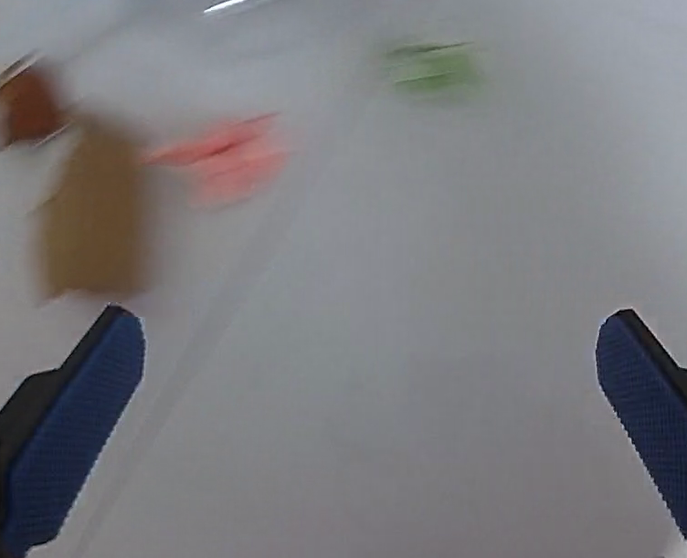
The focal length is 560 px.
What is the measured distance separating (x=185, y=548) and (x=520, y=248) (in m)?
0.21

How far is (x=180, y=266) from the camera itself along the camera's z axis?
0.890 feet

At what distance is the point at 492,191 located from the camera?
249 mm

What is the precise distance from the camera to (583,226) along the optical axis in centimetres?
23.8

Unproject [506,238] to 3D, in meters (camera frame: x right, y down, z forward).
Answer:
(0.073, -0.017, 0.244)

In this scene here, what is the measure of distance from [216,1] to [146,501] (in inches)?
11.11

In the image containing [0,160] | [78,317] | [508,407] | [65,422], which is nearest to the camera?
[65,422]

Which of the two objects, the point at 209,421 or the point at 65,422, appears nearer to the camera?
the point at 65,422

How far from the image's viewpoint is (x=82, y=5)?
327 mm

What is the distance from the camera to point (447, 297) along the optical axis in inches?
9.61

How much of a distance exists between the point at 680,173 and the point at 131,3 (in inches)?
13.43

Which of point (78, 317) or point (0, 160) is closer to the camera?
point (78, 317)

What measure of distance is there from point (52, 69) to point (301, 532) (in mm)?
312

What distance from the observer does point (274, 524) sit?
0.24m

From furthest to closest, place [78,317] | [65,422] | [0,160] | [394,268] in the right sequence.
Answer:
[0,160] > [78,317] > [394,268] > [65,422]

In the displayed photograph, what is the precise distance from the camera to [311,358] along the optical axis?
0.25 metres

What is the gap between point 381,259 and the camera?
0.25 metres

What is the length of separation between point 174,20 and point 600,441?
1.064 feet

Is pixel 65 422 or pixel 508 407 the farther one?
pixel 508 407

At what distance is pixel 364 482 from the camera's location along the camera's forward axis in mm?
235

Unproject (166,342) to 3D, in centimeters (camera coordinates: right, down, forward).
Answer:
(-8.5, 3.3, 26.4)

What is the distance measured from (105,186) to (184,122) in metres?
0.06

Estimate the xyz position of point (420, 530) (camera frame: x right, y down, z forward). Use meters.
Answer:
(0.031, 0.111, 0.226)
